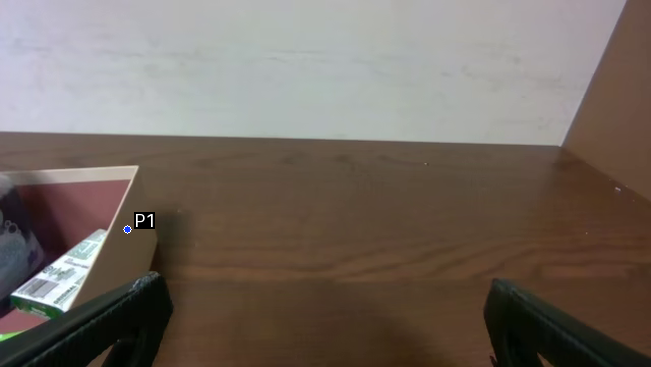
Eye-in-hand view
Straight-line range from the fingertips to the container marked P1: 9.2in.
